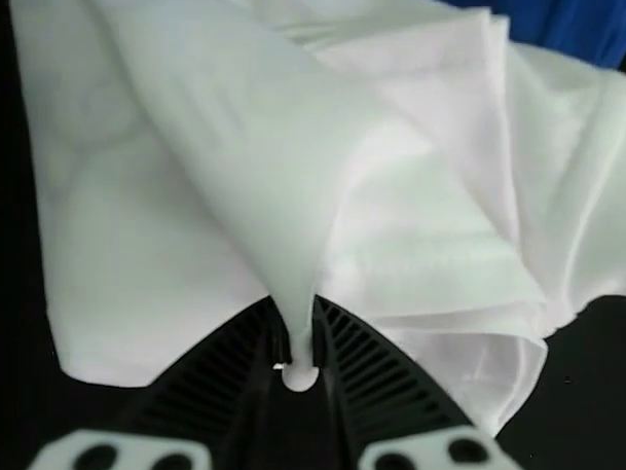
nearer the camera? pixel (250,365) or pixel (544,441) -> It's pixel (250,365).
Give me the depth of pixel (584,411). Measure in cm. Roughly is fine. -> It's roughly 23cm from the lens.
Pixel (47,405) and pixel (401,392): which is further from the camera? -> My answer is pixel (47,405).
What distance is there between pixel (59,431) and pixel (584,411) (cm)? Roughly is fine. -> approx 25cm
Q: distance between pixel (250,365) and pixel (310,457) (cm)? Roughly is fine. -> About 14cm, straight-line.
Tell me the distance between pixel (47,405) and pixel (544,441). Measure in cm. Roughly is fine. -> I'd say 23cm.
